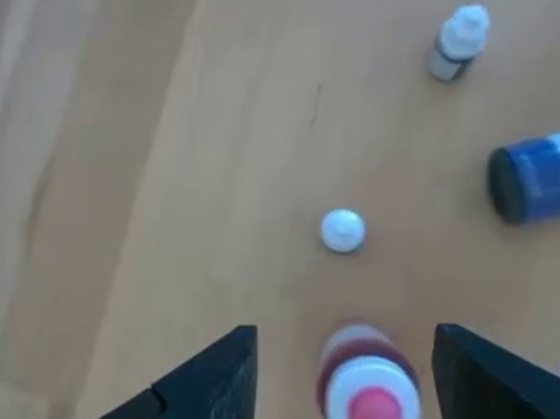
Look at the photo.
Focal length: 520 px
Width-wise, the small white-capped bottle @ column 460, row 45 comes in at two centimetres.
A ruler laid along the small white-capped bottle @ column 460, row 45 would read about four centimetres.
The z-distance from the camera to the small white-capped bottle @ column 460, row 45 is twenty-one centimetres.
